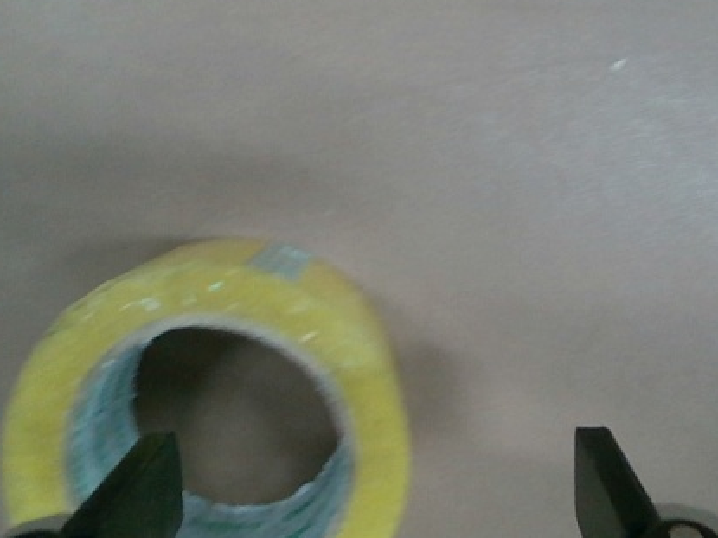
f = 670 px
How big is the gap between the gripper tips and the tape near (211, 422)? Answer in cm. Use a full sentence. From the end effector fingertips to the tape near (211, 422) it is 8.2 cm.
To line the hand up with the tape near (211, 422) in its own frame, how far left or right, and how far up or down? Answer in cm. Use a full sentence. Move the gripper 5.8 cm to the left and 2.1 cm down.
